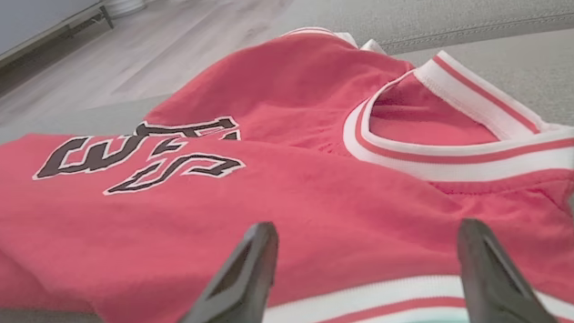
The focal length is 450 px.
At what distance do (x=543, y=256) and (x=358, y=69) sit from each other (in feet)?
0.624

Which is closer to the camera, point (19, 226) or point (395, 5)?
point (19, 226)

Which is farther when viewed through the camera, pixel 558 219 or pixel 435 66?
pixel 435 66

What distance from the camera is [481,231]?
0.093 m

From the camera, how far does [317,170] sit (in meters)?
0.200

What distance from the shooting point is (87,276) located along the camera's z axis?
0.604 feet

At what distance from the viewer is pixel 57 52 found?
2960 mm

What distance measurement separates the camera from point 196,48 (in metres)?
2.156

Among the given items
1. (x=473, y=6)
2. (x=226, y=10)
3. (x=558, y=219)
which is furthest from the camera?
(x=226, y=10)

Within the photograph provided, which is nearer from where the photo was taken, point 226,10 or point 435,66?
point 435,66

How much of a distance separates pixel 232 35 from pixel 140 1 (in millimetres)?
1568

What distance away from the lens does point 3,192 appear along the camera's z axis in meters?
0.250

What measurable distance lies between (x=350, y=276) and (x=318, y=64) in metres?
0.180

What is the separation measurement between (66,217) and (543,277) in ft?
0.657

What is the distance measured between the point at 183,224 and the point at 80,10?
3.085 m

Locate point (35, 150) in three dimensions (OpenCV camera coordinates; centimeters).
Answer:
(-16.3, -0.6, 32.2)

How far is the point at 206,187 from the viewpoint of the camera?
20.7cm

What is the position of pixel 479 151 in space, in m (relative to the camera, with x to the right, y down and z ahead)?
(0.080, -0.005, 0.177)

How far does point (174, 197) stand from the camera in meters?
0.206

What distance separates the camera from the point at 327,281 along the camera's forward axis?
0.532 ft

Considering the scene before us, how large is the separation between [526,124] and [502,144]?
40mm

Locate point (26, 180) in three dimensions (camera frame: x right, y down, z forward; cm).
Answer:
(-14.2, 1.1, 27.1)

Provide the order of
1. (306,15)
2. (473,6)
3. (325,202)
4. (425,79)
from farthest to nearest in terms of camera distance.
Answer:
(306,15)
(473,6)
(425,79)
(325,202)
